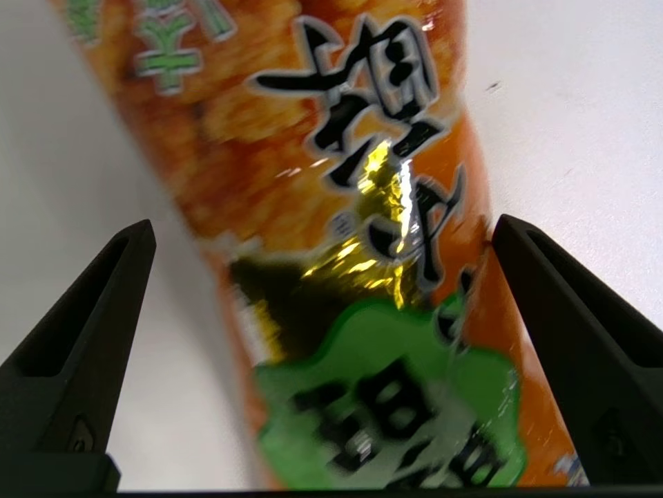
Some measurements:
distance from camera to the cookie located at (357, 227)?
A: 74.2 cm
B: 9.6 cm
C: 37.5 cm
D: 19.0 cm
B: 9.6 cm
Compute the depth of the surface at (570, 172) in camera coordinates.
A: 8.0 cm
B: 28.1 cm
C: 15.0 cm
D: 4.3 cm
C: 15.0 cm
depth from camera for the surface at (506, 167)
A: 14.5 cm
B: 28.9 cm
A: 14.5 cm
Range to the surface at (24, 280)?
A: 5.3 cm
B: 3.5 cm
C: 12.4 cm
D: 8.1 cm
C: 12.4 cm
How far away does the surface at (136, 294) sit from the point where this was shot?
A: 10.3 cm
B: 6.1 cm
A: 10.3 cm
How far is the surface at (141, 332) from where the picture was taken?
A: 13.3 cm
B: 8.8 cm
A: 13.3 cm
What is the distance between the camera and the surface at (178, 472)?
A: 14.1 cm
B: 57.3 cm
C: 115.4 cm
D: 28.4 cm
A: 14.1 cm
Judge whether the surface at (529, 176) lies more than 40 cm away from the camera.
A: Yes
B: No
B: No
